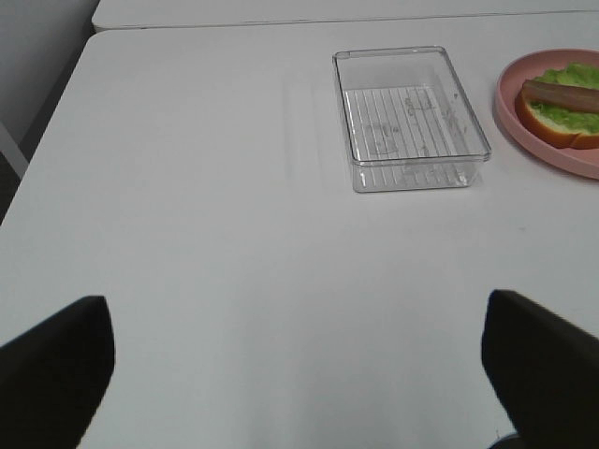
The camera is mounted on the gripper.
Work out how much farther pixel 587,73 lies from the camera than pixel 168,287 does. Pixel 587,73 sits 13.7 centimetres further back.
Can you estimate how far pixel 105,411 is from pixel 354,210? Approximately 27.4 centimetres.
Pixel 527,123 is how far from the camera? Close to 52.2 centimetres.
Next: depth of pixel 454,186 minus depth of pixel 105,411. It's 13.1 centimetres deeper.
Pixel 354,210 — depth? It's roughly 46.3 centimetres from the lens.
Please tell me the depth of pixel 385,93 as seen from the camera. I'd estimate 58.4 centimetres.
